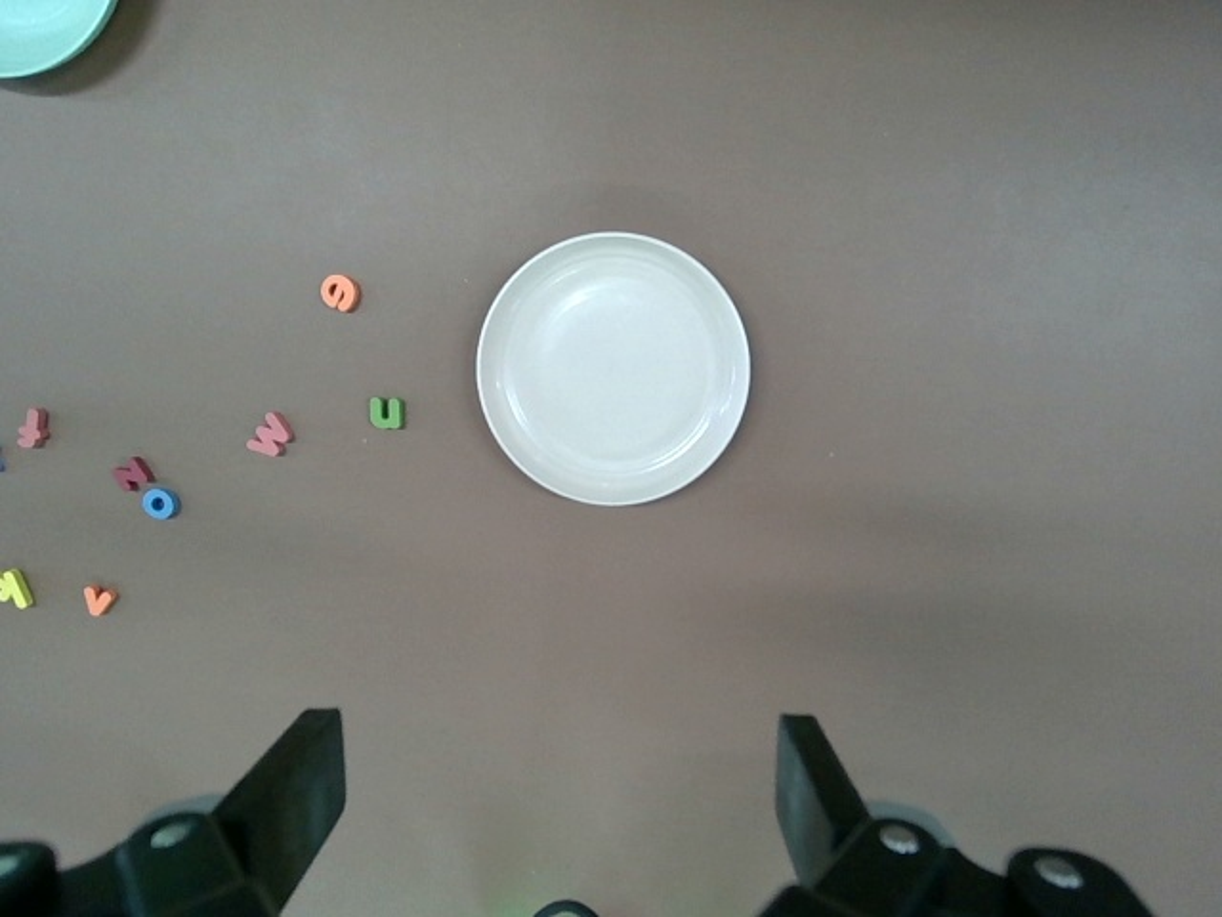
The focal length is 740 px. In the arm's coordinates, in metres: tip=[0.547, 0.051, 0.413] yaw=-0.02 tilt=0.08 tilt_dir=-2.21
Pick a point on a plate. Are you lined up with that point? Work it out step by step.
Plate: at (613, 362)
Spot straight below the gripper: (622, 440)
Error right in the picture ≈ -0.006 m
Error up in the picture ≈ 0.060 m
Picture right, in the arm's axes = (cos(yaw), sin(yaw)) = (cos(-0.02), sin(-0.02)) = (1.000, -0.020)
Picture up, in the arm's axes = (-sin(yaw), cos(yaw)) = (0.020, 1.000)
Move = error right × picture right + error up × picture up = -0.006 × (1.000, -0.020) + 0.060 × (0.020, 1.000) = (-0.005, 0.060) m
Goal = tip + move = (0.547, 0.051) + (-0.005, 0.060) = (0.542, 0.111) m
Distance to move = √((-0.005)² + 0.060²) = 0.060 m
Lined up (within 0.02 m)? 0.060 ≥ 0.02, so no
